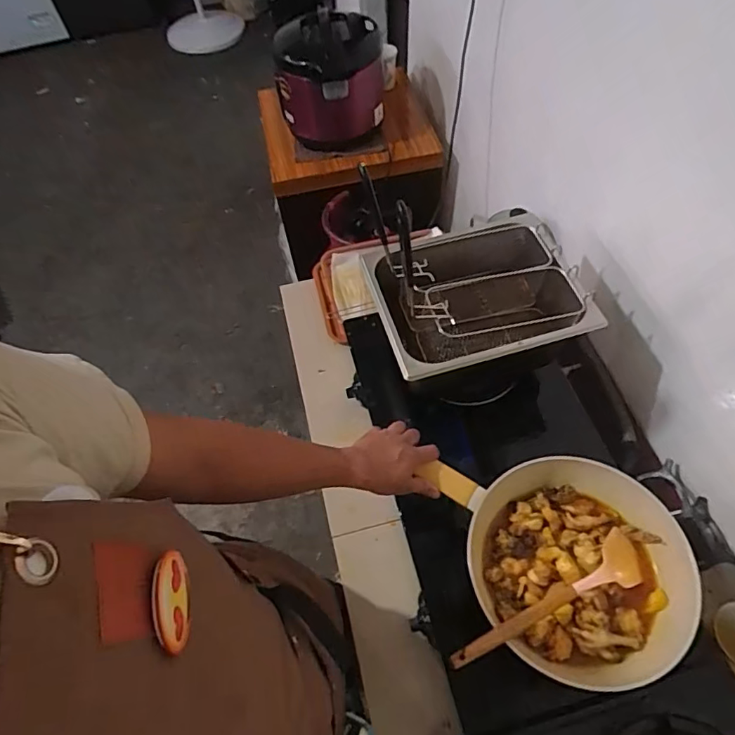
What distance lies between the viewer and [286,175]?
148.2 centimetres

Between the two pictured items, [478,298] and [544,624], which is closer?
[544,624]

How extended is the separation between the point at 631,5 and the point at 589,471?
1.029m

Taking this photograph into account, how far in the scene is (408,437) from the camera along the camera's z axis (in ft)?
2.442

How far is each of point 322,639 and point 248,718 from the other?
0.617 ft

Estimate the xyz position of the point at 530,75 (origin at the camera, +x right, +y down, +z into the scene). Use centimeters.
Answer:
(40.7, -73.1, 128.6)

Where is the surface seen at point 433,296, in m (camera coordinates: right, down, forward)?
(0.108, -0.117, 0.841)

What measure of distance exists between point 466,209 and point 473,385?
82.8cm

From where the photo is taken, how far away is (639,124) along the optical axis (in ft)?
4.121

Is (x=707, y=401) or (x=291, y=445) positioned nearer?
(x=291, y=445)

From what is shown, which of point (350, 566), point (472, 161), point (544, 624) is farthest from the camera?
point (472, 161)

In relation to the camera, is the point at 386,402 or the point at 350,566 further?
the point at 386,402

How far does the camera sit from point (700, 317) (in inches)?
30.45

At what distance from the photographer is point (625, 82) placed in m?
1.229

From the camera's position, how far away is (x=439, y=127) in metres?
1.767

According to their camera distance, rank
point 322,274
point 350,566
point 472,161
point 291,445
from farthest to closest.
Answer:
point 472,161 → point 322,274 → point 350,566 → point 291,445

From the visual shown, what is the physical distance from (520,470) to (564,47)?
1.048 metres

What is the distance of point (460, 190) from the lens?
1.559 metres

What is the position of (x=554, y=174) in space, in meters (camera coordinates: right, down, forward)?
(0.514, -0.532, 1.415)

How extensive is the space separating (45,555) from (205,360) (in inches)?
68.08

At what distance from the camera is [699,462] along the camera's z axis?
837mm

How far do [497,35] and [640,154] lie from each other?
467 mm

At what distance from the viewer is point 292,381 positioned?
71.76 inches
